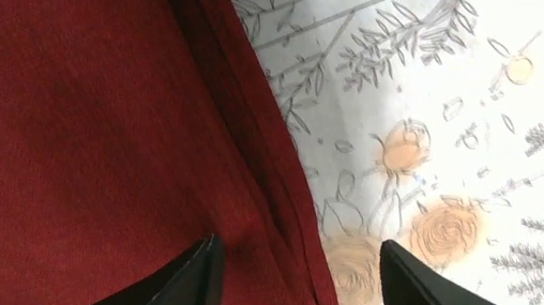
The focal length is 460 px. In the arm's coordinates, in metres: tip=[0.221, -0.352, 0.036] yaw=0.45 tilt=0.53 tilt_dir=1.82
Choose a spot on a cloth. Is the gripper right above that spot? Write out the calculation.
Cloth: pixel (71, 141)
Where the gripper would land: (294, 226)
Error right in the image ≈ -0.069 m
Error up in the image ≈ 0.033 m
Image right, in the arm's axes = (cos(yaw), sin(yaw)) = (cos(0.45), sin(0.45)) = (0.900, 0.435)
Image up, in the arm's axes = (-sin(yaw), cos(yaw)) = (-0.435, 0.900)
Move = error right × image right + error up × image up = -0.069 × (0.900, 0.435) + 0.033 × (-0.435, 0.900) = (-0.076, 0.000) m
Goal = tip + move = (0.221, -0.352) + (-0.076, 0.000) = (0.145, -0.352) m
Length of the move = √((-0.076)² + 0.000²) = 0.076 m
Lined up (within 0.02 m)? 0.076 ≥ 0.02, so no
